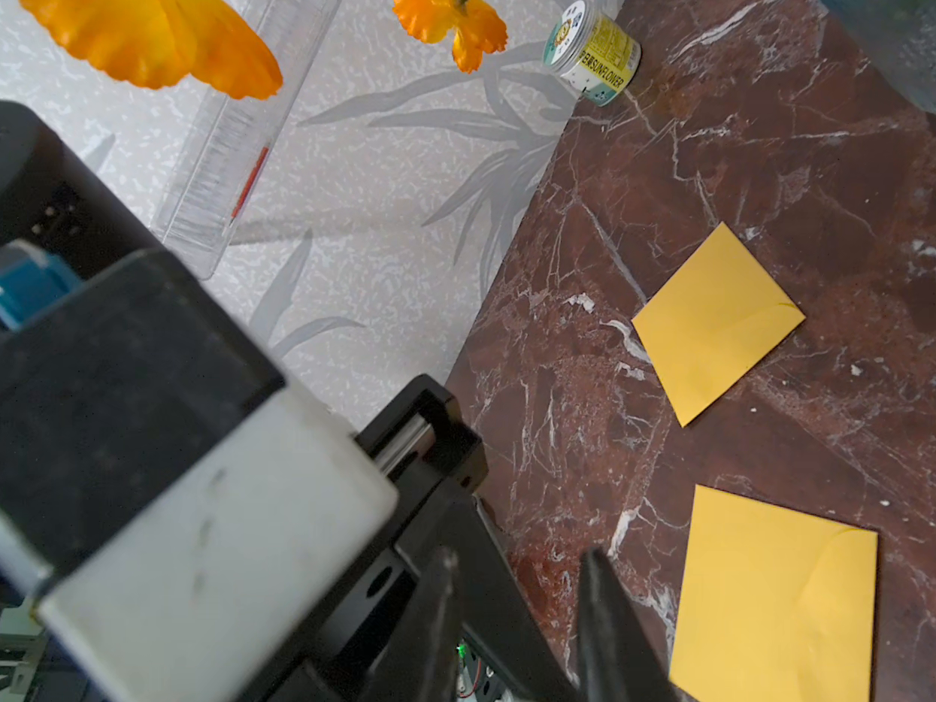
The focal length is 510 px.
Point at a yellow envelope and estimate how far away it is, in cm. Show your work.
Pixel: (775, 609)
Edges: (679, 601), (872, 627)
Span in pixels = sqrt((872 - 679)^2 + (627 - 601)^2) = 195 px
Physical span: about 10.8 cm
Depth = focal length * physical span / span in pixels = 510 * 10.8 / 195 = 28.2 cm
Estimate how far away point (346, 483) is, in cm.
6.0
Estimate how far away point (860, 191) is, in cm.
32.1
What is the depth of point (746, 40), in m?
0.46
